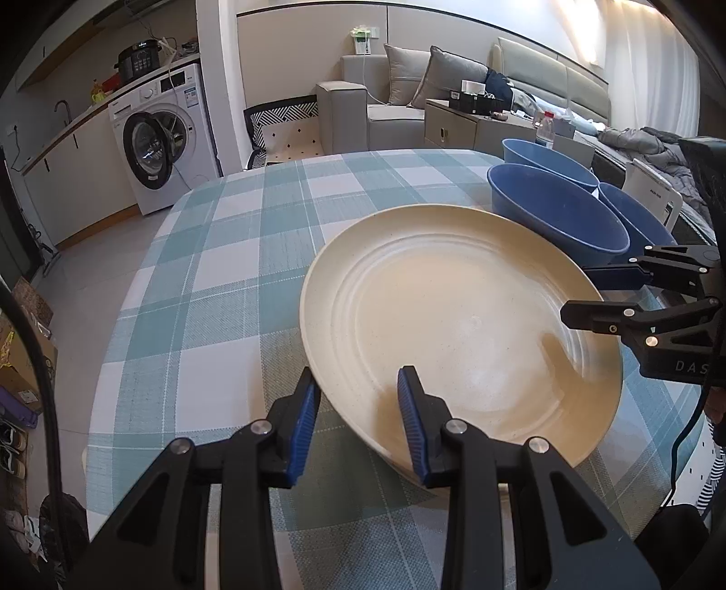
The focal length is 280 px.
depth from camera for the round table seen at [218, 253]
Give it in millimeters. 292 mm
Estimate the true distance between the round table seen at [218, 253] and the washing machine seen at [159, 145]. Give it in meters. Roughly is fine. 1.29 m
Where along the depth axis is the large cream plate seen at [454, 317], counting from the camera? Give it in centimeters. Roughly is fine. 17 cm
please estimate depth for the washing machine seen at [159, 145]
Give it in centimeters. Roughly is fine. 95 cm
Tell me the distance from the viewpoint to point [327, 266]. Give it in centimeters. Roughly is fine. 16 cm
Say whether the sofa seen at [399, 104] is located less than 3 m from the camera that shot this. yes
